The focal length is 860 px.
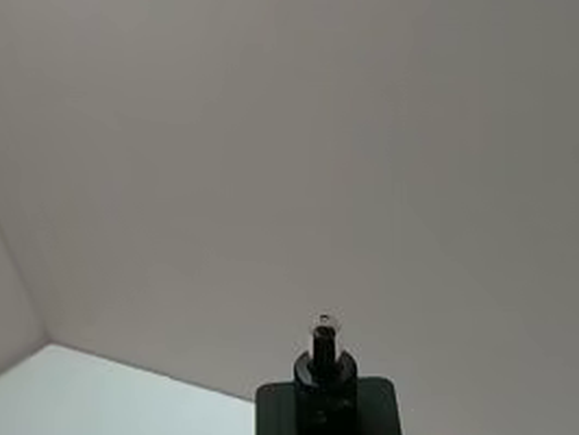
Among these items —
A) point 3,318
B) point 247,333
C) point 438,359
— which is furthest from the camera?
point 3,318

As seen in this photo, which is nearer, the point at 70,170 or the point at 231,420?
the point at 231,420

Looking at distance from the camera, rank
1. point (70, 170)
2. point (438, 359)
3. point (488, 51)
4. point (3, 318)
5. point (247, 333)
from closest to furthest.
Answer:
point (488, 51) < point (438, 359) < point (247, 333) < point (70, 170) < point (3, 318)

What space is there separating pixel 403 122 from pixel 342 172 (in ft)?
0.23

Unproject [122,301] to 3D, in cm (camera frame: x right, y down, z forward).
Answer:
(-16.5, 8.2, 86.6)

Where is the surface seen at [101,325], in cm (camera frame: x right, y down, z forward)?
(-20.2, 11.4, 93.5)

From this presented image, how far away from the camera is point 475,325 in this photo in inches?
21.46

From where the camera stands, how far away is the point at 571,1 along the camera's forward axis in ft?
1.29

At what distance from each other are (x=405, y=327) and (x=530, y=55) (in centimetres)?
23.6

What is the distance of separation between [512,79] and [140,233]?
0.42 metres

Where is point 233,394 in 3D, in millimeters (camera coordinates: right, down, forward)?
(-50, 159, 792)

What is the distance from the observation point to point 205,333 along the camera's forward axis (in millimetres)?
780

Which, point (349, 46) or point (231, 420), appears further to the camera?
point (231, 420)

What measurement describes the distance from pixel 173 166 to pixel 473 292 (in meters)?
0.27

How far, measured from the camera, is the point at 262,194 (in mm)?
629

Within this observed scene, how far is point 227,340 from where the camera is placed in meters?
0.76

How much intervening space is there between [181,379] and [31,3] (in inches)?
15.06

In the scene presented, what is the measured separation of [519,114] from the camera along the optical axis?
44.4 cm

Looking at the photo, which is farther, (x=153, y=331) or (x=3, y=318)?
(x=3, y=318)

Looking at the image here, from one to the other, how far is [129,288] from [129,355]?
10.5cm

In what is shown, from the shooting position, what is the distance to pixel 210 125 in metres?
0.62

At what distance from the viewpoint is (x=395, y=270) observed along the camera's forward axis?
0.57 meters

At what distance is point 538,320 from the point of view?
1.664 feet
